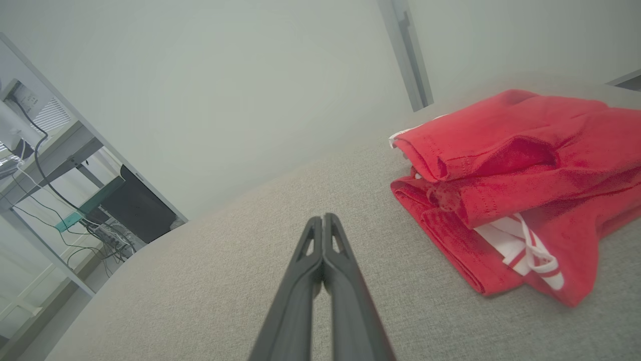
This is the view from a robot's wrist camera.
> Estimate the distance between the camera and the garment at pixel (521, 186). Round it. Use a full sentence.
The garment at pixel (521, 186) lies at roughly 17cm from the camera.
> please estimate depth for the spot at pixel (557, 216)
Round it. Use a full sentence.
From the lens, the spot at pixel (557, 216) is about 17cm away.
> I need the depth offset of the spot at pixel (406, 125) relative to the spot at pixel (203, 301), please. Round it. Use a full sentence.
From the camera, the spot at pixel (406, 125) is more distant than the spot at pixel (203, 301) by 11cm.
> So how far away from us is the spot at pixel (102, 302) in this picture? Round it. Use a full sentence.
As far as I can tell, the spot at pixel (102, 302) is 51cm from the camera.
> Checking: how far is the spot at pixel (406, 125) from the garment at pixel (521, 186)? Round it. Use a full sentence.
Measured point to point, the spot at pixel (406, 125) and the garment at pixel (521, 186) are 29cm apart.
